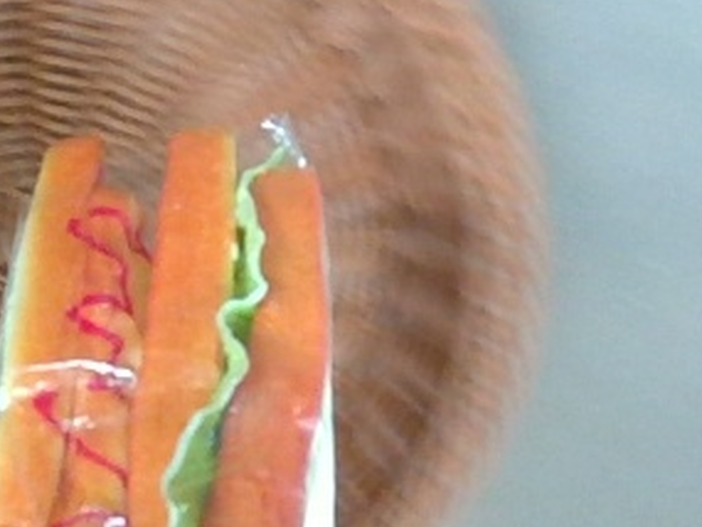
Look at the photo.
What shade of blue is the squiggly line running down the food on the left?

It's red, not blue.

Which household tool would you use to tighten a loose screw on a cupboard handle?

You would use a screwdriver.

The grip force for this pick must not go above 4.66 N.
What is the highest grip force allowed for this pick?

4.66 N

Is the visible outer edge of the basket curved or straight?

The visible outer edge is curved.

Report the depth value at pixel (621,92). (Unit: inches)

12.1 inches.

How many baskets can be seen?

There is one basket.

